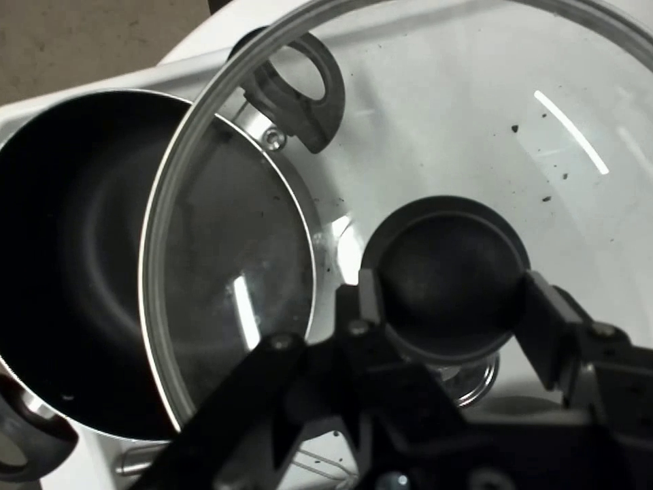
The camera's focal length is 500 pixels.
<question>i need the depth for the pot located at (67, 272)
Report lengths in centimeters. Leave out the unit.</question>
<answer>44.0</answer>
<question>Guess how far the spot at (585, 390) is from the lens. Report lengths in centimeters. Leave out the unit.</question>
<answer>10.7</answer>
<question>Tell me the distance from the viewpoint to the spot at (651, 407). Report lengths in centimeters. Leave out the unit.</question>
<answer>8.9</answer>
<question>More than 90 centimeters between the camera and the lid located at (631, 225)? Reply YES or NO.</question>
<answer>NO.</answer>
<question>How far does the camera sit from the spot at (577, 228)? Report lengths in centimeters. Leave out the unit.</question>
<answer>40.2</answer>
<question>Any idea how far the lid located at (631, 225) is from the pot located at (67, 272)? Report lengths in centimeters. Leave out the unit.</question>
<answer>47.4</answer>
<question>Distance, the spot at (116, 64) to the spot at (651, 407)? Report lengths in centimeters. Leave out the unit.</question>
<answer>127.6</answer>
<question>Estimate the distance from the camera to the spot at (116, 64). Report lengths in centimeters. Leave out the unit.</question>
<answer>116.2</answer>
